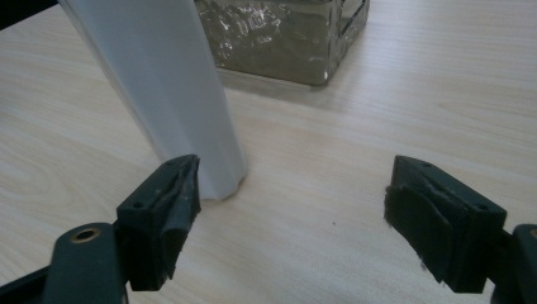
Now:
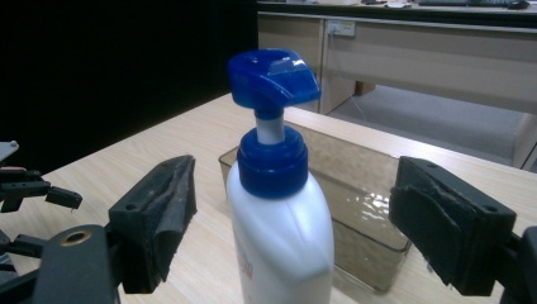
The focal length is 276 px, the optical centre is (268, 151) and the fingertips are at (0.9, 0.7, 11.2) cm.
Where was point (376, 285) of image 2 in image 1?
[312, 82]
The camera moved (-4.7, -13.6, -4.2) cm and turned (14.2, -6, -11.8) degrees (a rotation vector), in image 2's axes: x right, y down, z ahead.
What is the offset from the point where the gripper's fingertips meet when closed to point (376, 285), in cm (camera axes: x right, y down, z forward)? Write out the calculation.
Same point in image 1: (312, 82)
Lens distortion: small
With the camera's turn undone = (312, 82) rotated by (-14.2, 6, 11.8) degrees = (347, 164)
Parallax in y = 164 - 285 = -121 px
Pixels from centre = 164 - 151 = 13 px
Depth = (focal length * move down - pixels from centre * move ahead) / parallax = (276 * (-13.6) - 13 * (-4.2)) / (-121) = (-3753.6 - (-54.6)) / (-121) = -3699 / (-121) = 30.6 cm
Right of the camera ~ 12.1 cm
Down from the camera ~ 15.0 cm
From the fingertips = (right, down, depth) - fingertips = (12.1, 15.0, 30.6) - (0.9, 0.7, 11.2) = (11.2, 14.3, 19.4) cm
Is that point where the fingertips would close? no
